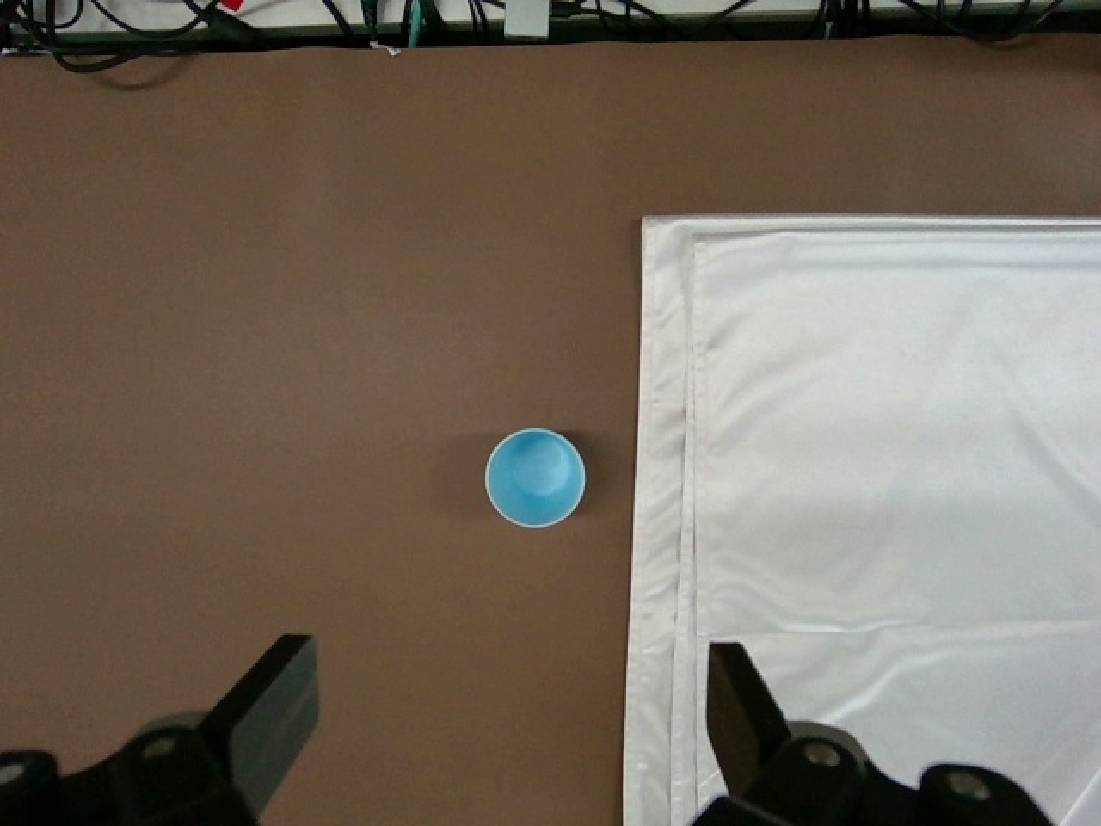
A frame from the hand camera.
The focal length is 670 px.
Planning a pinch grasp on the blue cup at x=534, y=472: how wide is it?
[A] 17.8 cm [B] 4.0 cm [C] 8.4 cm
[C] 8.4 cm
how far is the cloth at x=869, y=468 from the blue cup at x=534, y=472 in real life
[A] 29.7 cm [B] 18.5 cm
[A] 29.7 cm
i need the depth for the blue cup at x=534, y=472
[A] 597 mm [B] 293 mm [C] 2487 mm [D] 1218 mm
[A] 597 mm
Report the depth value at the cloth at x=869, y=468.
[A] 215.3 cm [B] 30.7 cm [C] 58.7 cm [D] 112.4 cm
[C] 58.7 cm
